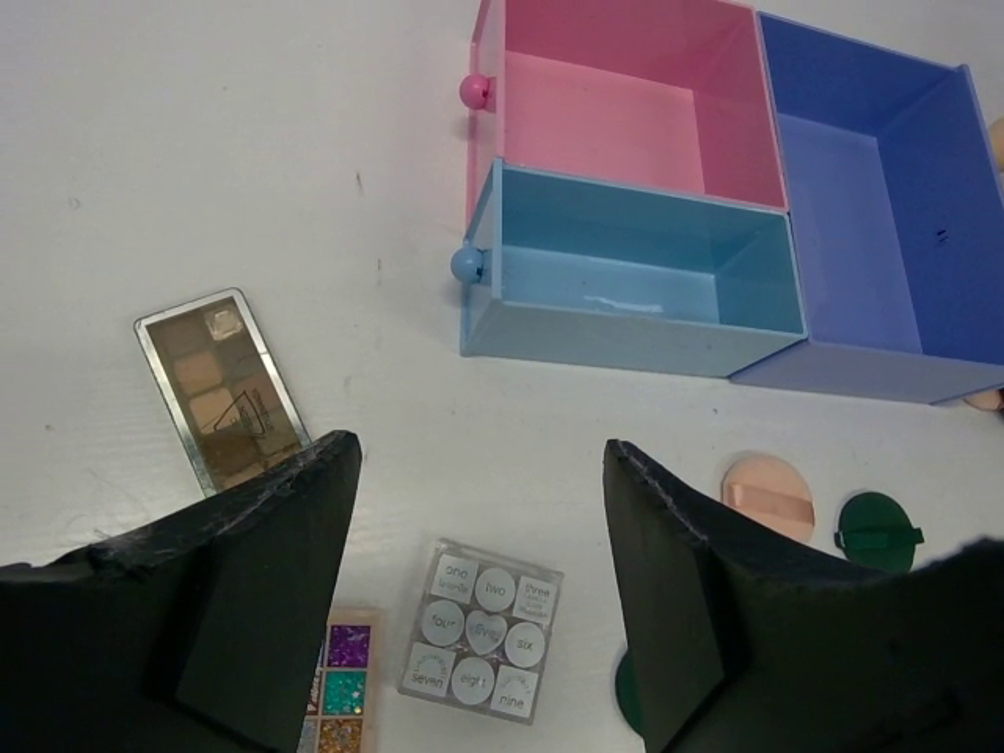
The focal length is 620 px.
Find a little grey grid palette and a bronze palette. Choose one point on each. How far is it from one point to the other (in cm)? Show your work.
Little grey grid palette: at (476, 658), depth ≈ 28.2 cm
Bronze palette: at (239, 424), depth ≈ 29.0 cm
Offset in the image plane ≈ 15.5 cm
Depth offset = 29.0 - 28.2 = 0.8 cm
Distance = sqrt(offset in the image plane^2 + depth offset^2) = sqrt(15.5^2 + 0.8^2) = 15.5 cm
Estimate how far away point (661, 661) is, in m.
0.096
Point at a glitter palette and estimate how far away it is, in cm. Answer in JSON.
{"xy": [339, 705], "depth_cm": 26.6}
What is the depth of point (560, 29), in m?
0.392
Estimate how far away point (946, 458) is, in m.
0.406
